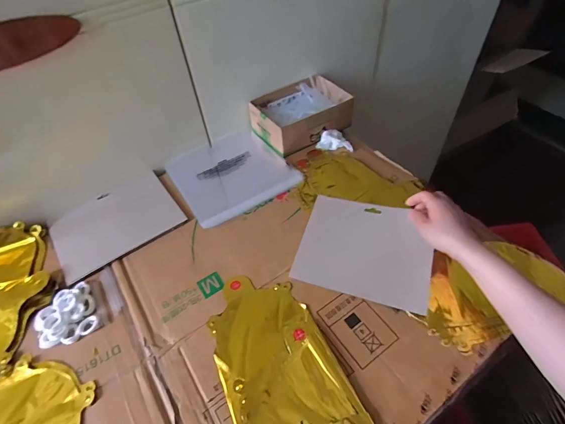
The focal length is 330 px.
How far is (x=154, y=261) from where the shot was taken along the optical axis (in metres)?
0.525

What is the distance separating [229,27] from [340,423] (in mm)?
700

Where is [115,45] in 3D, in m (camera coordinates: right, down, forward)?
(-0.319, -0.319, 0.636)

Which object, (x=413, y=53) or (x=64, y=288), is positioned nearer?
(x=64, y=288)

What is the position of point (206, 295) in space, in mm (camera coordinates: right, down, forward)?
(-109, 121, 479)

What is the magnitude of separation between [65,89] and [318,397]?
2.183 feet

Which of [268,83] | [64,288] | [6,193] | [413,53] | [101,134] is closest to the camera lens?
[64,288]

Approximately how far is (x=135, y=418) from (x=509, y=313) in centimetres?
45.2

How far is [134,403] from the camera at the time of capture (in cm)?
39.4

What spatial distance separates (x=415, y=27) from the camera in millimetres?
1209

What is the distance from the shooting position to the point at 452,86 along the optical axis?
1243 millimetres

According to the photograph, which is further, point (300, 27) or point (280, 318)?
point (300, 27)

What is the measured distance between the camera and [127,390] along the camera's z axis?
40.3 cm

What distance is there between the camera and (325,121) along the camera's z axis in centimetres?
66.8

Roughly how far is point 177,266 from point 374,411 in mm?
334

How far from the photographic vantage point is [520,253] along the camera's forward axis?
0.498 metres

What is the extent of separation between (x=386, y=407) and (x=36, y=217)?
2.104ft

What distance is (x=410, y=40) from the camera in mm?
1244

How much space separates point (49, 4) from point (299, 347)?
69.9cm

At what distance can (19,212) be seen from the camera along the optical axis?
577 mm

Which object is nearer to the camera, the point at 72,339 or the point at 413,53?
the point at 72,339

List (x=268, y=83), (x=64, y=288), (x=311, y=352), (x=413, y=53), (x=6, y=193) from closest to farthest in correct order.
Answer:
(x=311, y=352), (x=64, y=288), (x=6, y=193), (x=268, y=83), (x=413, y=53)

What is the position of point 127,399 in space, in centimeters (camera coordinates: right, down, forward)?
(-18.4, 22.4, 39.6)
